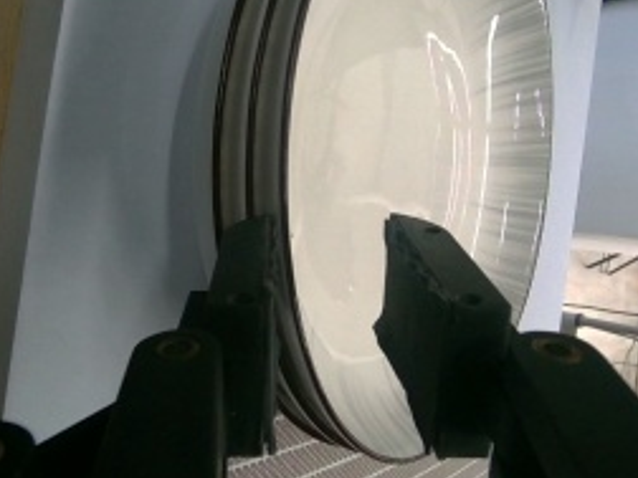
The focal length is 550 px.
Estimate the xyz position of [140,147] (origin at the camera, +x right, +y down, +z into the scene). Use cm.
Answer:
(-4.4, -2.3, 13.3)

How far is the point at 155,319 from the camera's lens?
0.468 feet

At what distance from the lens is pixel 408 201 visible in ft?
0.71

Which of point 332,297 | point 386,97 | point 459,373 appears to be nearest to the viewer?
point 459,373

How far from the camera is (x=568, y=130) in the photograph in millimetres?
469

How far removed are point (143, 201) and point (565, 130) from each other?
0.42 m

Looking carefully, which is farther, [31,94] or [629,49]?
[629,49]

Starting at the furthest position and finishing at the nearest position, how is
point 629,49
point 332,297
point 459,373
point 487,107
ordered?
point 629,49, point 487,107, point 332,297, point 459,373

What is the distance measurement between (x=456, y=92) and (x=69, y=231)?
0.17m

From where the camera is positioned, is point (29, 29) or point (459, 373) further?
point (29, 29)

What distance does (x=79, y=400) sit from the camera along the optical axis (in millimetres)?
126

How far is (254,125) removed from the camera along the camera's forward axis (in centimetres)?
10.6

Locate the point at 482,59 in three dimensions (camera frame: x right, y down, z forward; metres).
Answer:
(0.066, -0.074, 0.228)

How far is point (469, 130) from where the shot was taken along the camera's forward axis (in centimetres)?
23.7

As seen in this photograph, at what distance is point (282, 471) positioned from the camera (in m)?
0.20

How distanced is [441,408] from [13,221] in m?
0.10

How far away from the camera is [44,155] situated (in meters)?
0.11

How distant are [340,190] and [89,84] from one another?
0.309 ft

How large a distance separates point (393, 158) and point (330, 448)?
117mm

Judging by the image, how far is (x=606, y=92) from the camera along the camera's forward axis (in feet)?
5.75

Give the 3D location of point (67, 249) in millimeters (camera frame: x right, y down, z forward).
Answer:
(-57, 2, 120)

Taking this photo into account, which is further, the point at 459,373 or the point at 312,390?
the point at 312,390

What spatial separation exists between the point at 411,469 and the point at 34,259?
0.23m
